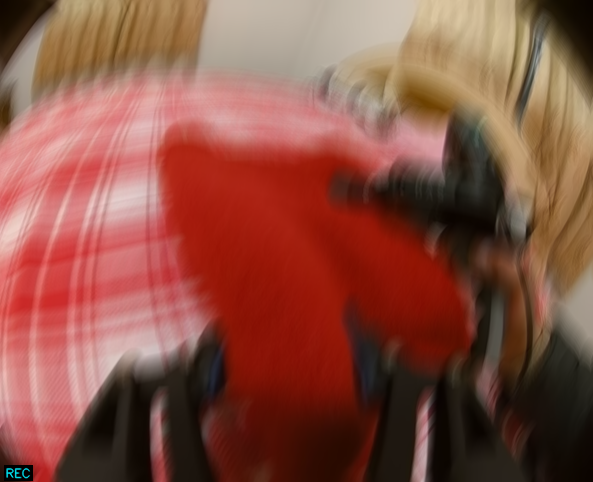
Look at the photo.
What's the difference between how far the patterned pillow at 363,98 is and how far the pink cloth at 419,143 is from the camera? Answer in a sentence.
The patterned pillow at 363,98 is 243 millimeters farther back.
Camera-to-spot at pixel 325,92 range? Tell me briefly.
Roughly 1011 millimeters from the viewpoint.
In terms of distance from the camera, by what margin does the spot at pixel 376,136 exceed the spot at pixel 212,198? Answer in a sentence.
My estimate is 533 millimeters.
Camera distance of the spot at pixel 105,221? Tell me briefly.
Maybe 148 millimeters.
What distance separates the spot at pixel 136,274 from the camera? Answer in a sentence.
Its depth is about 131 millimeters.
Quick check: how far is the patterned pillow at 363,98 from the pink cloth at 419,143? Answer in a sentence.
The distance is about 439 millimeters.
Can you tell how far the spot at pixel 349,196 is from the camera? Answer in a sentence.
Its depth is about 165 millimeters.
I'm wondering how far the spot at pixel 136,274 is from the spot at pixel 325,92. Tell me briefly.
Roughly 1294 millimeters in a straight line.
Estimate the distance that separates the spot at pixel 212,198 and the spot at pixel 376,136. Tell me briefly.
roughly 727 millimeters
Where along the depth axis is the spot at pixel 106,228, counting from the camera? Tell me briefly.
144 millimeters or so.
